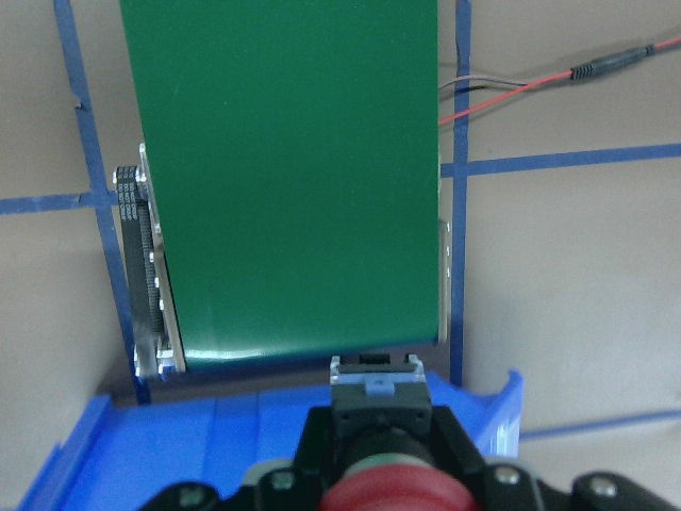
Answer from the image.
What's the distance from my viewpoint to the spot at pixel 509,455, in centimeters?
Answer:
35.3 cm
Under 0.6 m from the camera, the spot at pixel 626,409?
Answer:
Yep
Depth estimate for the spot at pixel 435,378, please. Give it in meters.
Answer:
0.376 m
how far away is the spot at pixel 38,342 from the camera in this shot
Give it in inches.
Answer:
13.3 in
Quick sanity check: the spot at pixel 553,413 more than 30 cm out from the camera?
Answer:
Yep
